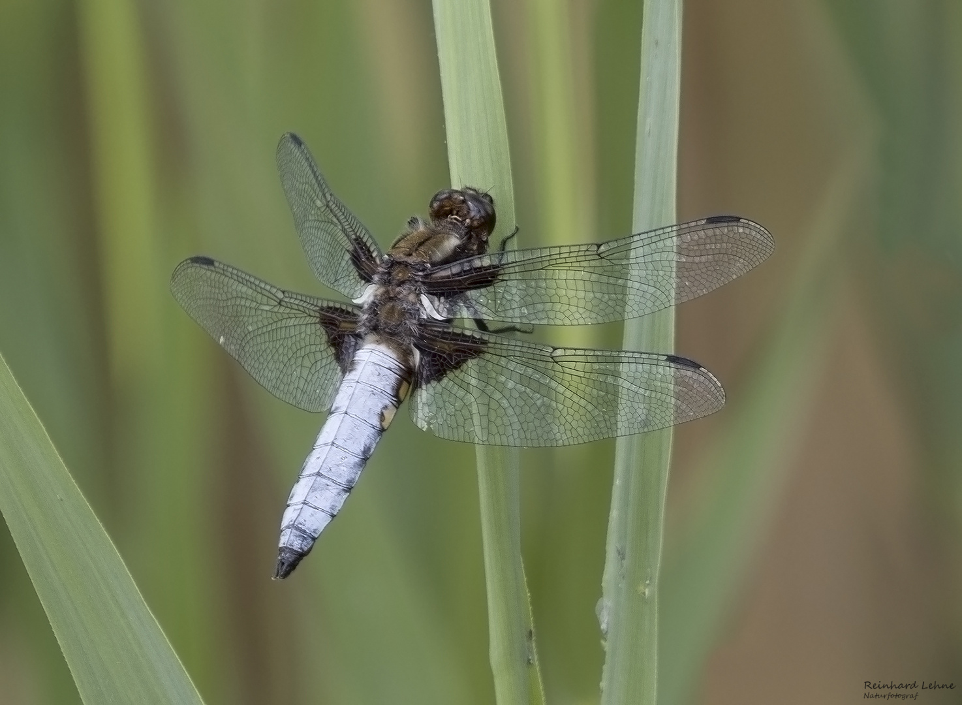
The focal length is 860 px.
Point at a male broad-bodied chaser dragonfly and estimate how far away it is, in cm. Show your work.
Pixel: (449, 354)
Edges: (223, 344), (771, 248)
Span in the image = √((771 − 223)² + (344 − 248)²) = 556 px
Actual span ≈ 5.7 cm
Depth = focal length × actual span / span in the image = 860 × 5.7 / 556 = 8.8 cm
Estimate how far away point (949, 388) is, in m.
0.12
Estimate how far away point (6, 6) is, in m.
0.11
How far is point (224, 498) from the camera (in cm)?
10.9
